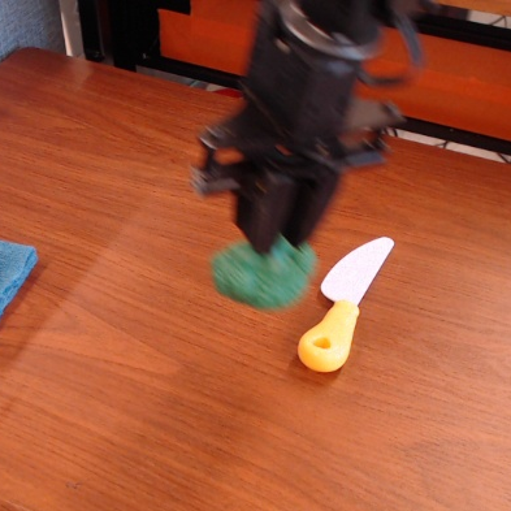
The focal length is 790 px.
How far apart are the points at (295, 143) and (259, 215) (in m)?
0.038
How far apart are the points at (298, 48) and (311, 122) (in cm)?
3.5
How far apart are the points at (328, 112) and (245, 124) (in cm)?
3.5
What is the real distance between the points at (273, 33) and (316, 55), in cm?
3.3
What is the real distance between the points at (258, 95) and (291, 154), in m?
0.030
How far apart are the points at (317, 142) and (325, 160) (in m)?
0.022
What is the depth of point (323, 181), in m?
0.362
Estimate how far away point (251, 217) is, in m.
0.380
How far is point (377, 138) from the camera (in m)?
0.374
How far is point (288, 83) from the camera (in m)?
0.327
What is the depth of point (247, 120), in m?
0.339
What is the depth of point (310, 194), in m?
0.374
